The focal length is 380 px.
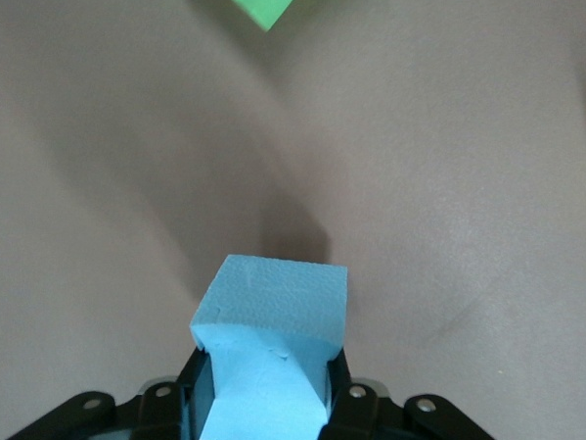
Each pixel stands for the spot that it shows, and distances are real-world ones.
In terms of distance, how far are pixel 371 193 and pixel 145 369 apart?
0.182 metres

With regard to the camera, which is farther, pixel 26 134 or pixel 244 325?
pixel 26 134

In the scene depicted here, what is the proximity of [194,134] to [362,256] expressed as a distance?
0.107 meters

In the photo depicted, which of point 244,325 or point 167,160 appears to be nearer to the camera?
point 244,325

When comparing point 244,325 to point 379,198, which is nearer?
point 244,325

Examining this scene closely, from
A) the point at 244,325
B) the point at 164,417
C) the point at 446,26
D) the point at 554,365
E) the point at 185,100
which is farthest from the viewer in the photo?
the point at 554,365

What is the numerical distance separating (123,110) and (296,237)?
10.9 centimetres

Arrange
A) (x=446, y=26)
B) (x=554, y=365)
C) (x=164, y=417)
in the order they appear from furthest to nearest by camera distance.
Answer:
(x=554, y=365), (x=446, y=26), (x=164, y=417)

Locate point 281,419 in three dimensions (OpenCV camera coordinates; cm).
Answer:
(-0.5, 8.0, 14.8)

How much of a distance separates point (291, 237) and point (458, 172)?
0.090 metres

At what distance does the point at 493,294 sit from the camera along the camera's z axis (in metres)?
0.203

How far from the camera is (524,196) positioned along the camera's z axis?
0.185 meters

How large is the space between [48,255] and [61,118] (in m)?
0.082

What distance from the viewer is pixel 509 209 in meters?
0.188

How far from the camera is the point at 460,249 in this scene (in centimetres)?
19.7

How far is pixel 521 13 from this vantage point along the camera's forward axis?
6.35 inches

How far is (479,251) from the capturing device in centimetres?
19.6

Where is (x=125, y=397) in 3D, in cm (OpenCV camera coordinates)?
(-11.3, 12.0, 25.2)

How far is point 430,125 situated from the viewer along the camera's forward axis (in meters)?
0.179

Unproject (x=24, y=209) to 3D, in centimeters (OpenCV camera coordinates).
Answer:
(-15.2, -0.6, 21.3)

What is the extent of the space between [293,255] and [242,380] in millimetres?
79

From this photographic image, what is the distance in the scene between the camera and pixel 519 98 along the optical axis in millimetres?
172

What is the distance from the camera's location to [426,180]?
187mm
